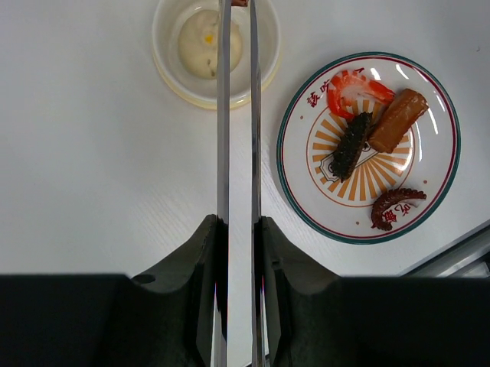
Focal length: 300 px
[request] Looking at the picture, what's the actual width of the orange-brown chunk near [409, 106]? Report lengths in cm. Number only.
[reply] 3.1
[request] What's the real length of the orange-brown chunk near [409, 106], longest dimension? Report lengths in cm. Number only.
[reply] 7.2
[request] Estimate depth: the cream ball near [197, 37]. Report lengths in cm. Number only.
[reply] 25.6
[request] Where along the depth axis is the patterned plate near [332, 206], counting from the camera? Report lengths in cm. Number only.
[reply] 33.2
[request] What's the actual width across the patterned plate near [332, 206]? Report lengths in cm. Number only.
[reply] 19.9
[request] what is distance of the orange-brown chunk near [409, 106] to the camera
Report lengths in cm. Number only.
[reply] 30.5
